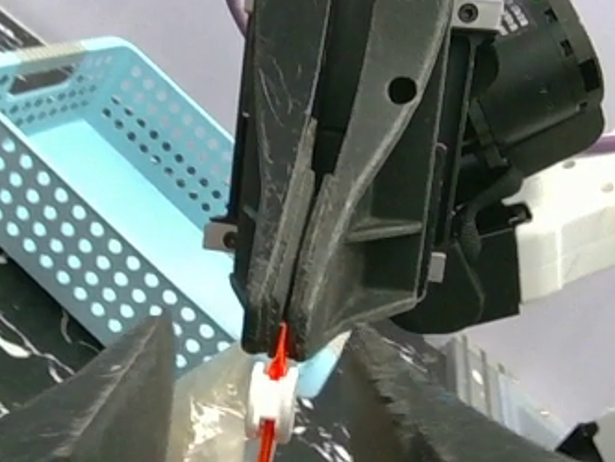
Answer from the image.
**Can you measure the spot at (541, 39) to the spot at (401, 455)?
1. 0.128 m 2. 0.236 m**
2

**Estimate the distance between the camera and the spot at (541, 39).
1. 0.136 m 2. 0.284 m 3. 0.591 m**
2

**How far off is the spot at (149, 164) from whoever took this picture?
1. 0.625 m 2. 0.301 m 3. 1.297 m**
1

**Let me know the depth of the spot at (510, 13).
1. 0.287 m 2. 0.161 m**
1

**Looking at this photo, what's the depth of the spot at (47, 141)?
1. 0.570 m 2. 1.104 m 3. 2.139 m**
1

**Find the distance between the spot at (401, 455) and the camera.
1. 0.146 m 2. 0.029 m 3. 0.085 m 4. 0.049 m**
3

**Say the depth of the spot at (241, 160).
1. 0.238 m 2. 0.352 m**
1

**What's the range from the camera to the spot at (254, 156)?
1. 0.216 m 2. 0.406 m**
1

